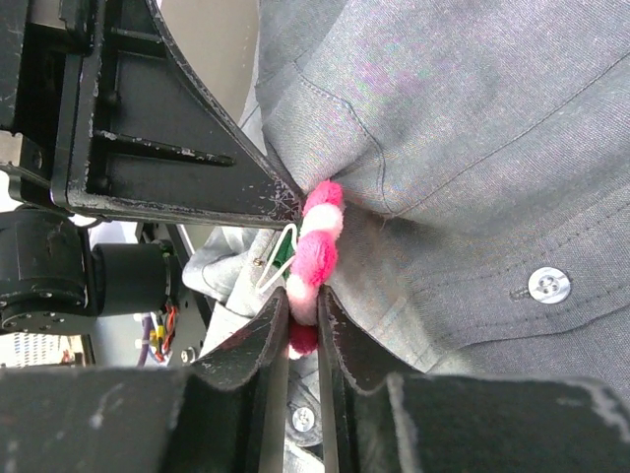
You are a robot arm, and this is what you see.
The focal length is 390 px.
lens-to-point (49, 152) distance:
11.7 cm.
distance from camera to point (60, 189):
11.7 cm.
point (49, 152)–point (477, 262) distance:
14.8 cm.
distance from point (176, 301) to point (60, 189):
24.2 cm.
